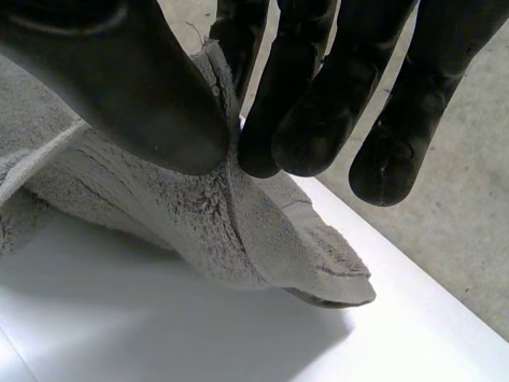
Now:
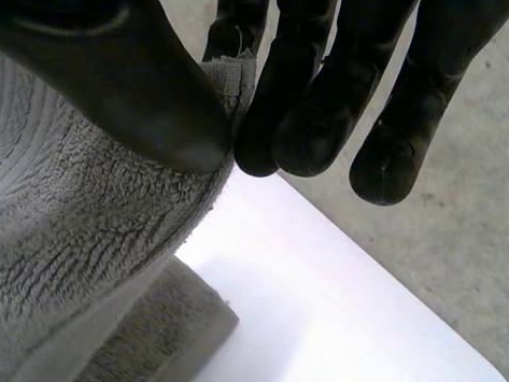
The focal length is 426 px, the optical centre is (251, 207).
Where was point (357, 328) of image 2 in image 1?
[479, 376]
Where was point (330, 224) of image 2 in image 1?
[426, 274]
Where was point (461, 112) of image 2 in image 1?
out of view
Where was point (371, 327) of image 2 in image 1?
[490, 376]
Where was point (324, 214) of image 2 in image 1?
[418, 265]
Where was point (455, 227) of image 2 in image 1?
out of view
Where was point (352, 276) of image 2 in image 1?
[459, 325]
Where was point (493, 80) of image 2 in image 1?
out of view
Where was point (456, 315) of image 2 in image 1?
out of view
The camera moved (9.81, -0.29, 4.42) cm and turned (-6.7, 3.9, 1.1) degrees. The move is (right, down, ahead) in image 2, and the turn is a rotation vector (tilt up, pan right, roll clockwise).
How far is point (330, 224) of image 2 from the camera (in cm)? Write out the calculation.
Same point in image 1: (426, 274)
Lens distortion: small
With the camera's turn undone = (426, 274) rotated by (6.7, -3.9, -1.1) degrees = (392, 220)
Shift in x = 392 - 330 = 62 px
Pixels from centre = 392 - 251 = 141 px
Depth = (focal length * move right - pixels from centre * move ahead) / shift = (426 * 9.81 - 141 * 4.42) / 62 = (4179.06 - 623.22) / 62 = 3555.84 / 62 = 57.4 cm
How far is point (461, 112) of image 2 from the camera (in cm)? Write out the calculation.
Same point in image 1: out of view, so can't triangulate
Depth: about 49.2 cm
